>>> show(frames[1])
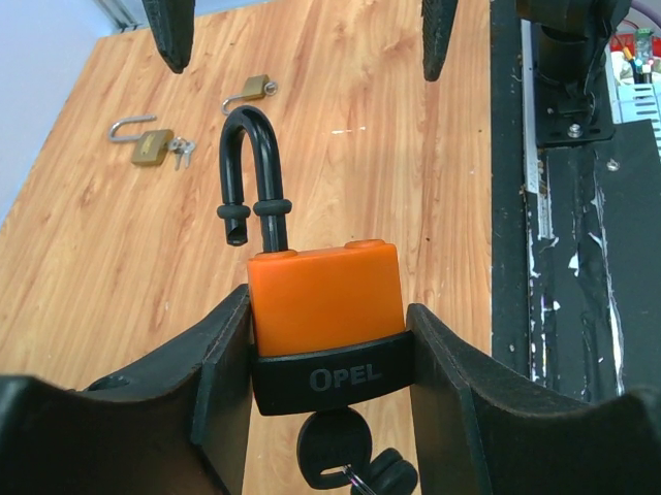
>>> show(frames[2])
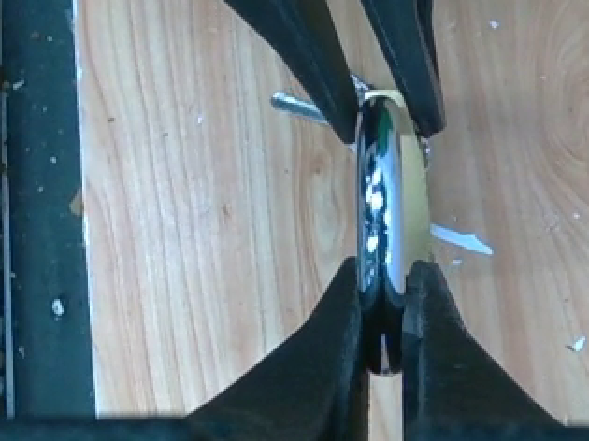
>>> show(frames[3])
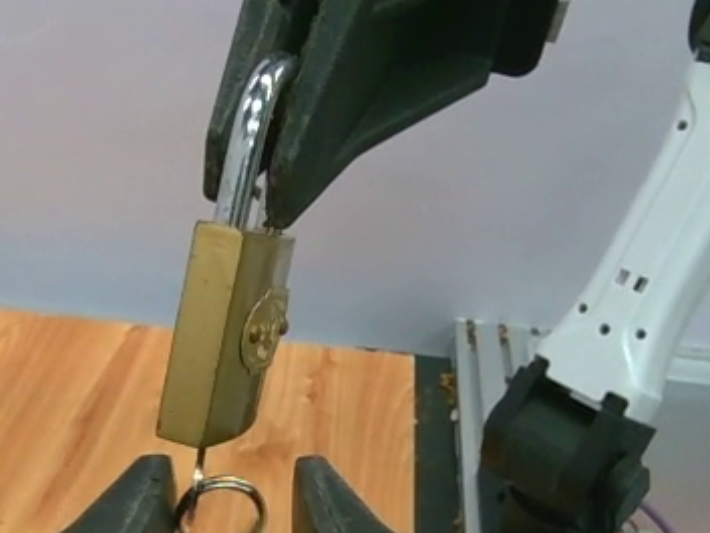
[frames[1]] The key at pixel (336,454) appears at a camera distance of 4.9 in.
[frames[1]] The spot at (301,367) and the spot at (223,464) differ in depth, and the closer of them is the spot at (223,464).
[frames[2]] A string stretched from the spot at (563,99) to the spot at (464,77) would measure 1.3 in.
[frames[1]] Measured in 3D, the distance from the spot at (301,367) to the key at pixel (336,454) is 1.3 in.
